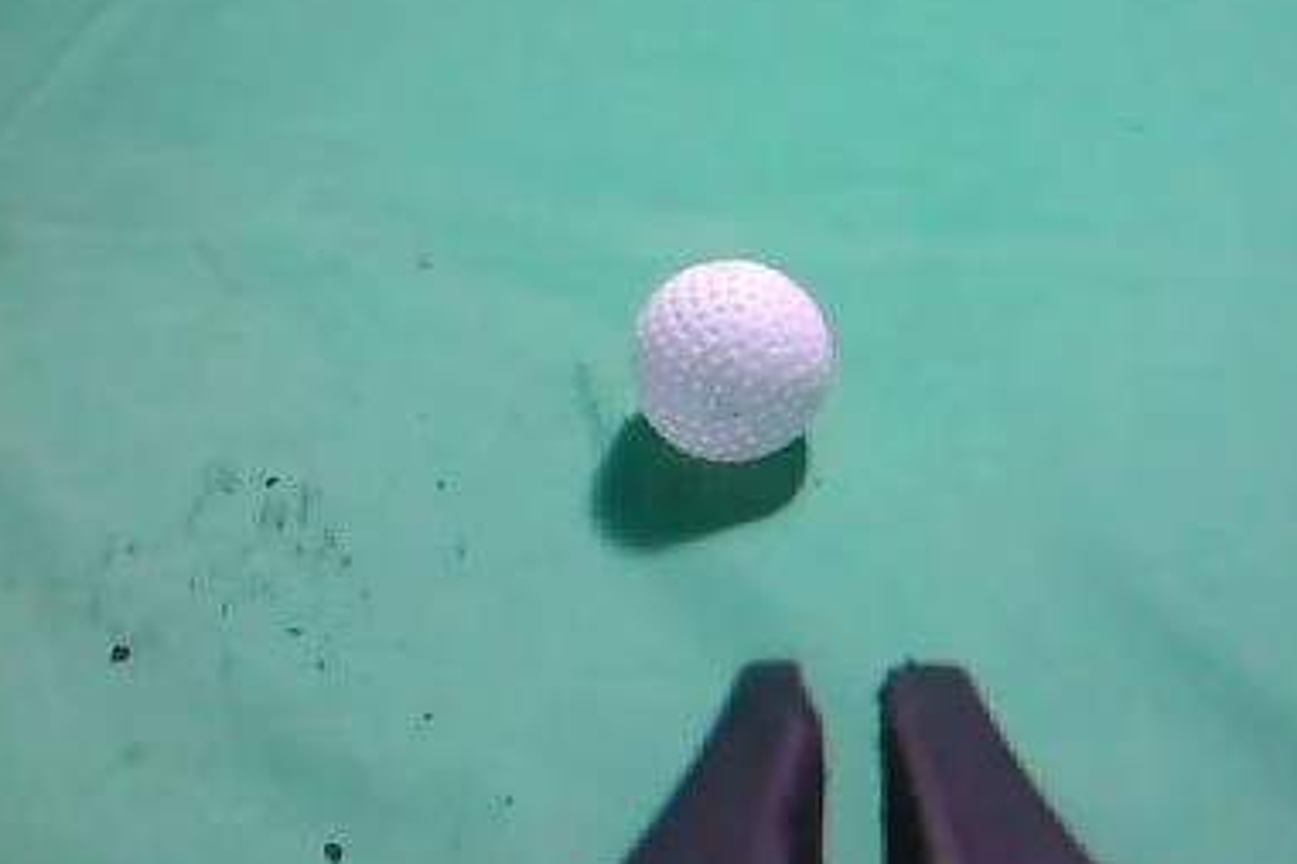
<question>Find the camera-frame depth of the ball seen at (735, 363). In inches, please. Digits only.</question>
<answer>12.6</answer>
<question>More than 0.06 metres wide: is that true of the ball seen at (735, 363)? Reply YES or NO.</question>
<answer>NO</answer>
